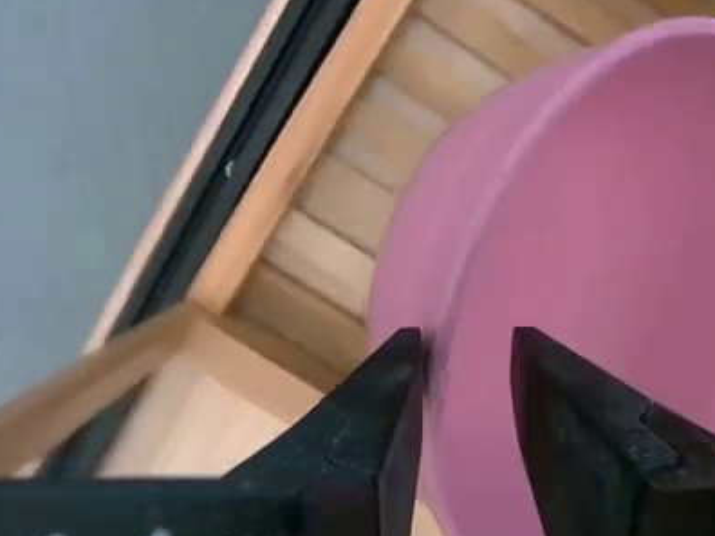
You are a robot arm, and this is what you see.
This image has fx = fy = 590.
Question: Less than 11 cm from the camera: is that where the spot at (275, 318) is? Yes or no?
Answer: No.

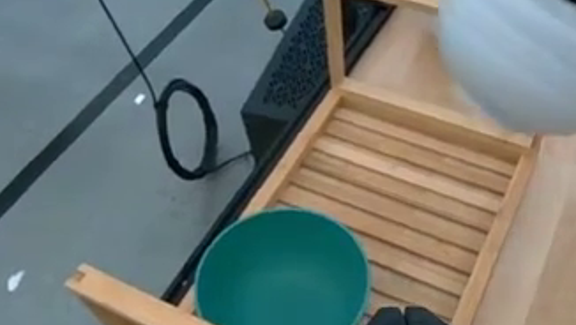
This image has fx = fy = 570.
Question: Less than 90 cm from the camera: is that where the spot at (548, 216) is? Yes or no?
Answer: Yes.

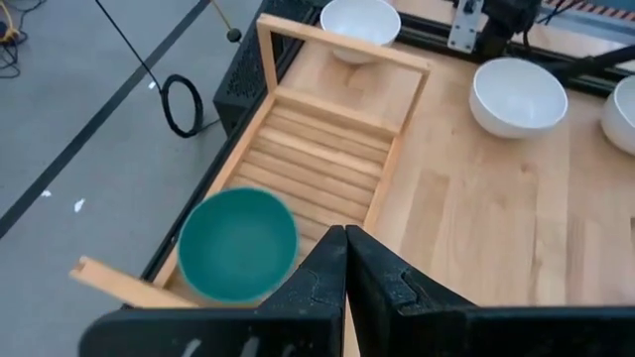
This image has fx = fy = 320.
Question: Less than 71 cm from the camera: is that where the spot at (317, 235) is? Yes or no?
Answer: Yes.

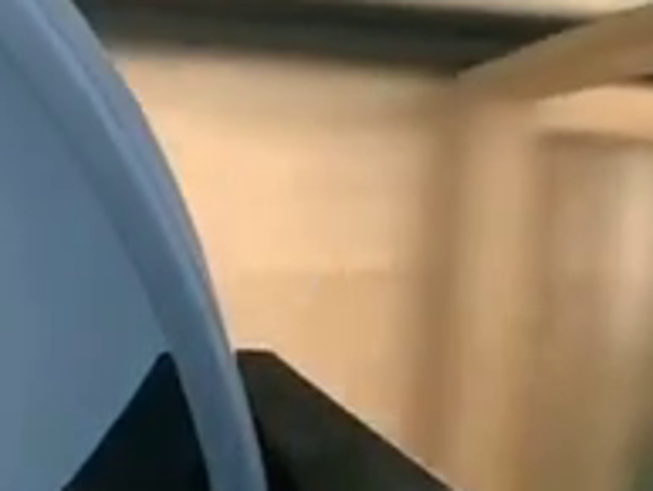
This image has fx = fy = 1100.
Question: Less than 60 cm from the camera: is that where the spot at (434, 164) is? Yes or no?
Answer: Yes.

